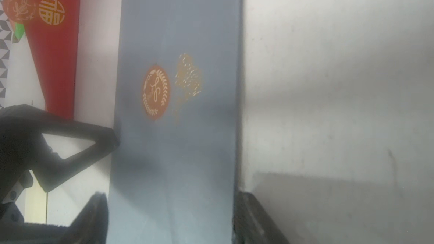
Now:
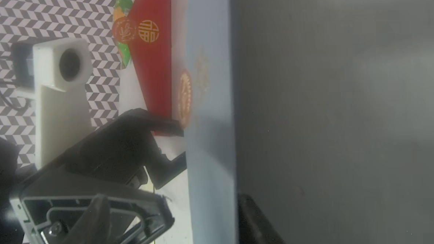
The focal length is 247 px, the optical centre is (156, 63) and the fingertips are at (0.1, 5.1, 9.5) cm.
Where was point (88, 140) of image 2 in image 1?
out of view
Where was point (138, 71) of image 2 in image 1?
[35, 58]
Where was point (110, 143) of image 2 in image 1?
out of view
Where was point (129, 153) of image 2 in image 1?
[11, 158]
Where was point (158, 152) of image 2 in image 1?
[49, 151]
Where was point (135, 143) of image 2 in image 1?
[19, 147]
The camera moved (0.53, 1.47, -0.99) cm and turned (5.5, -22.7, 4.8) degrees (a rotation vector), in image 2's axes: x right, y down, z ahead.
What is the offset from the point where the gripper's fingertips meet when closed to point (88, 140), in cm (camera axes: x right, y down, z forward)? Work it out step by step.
Match in image 1: out of view, so can't triangulate
Depth ≈ 18.0 cm
Right of the camera ≈ -5.1 cm
Down from the camera ≈ 5.3 cm
Offset = (right, down, depth) - fingertips = (-5.1, 5.3, 18.0) - (0.1, 5.1, 9.5) = (-5.2, 0.2, 8.5) cm
If I closed now, would that point be between the fingertips? no
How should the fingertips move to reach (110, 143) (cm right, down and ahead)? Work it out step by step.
Match in image 1: out of view, so can't triangulate
Depth ≈ 19.1 cm
Right of the camera ≈ -3.7 cm
Down from the camera ≈ 5.8 cm
Offset = (right, down, depth) - fingertips = (-3.7, 5.8, 19.1) - (0.1, 5.1, 9.5) = (-3.8, 0.7, 9.6) cm
If I closed now, would that point be between the fingertips? no
